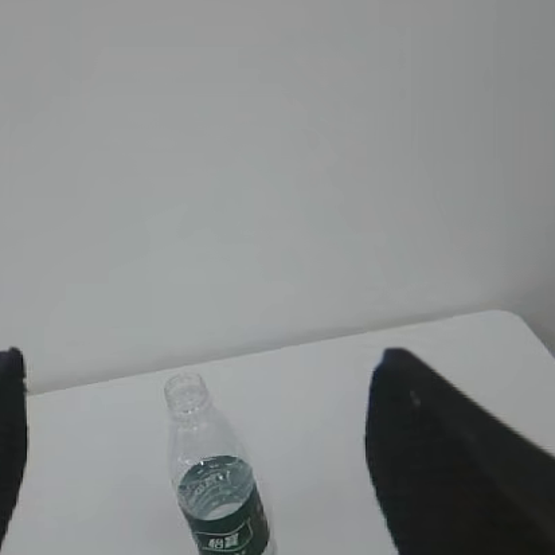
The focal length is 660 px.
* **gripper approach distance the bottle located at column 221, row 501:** 245 millimetres
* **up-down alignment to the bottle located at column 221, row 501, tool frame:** down by 286 millimetres
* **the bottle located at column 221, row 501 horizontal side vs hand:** right
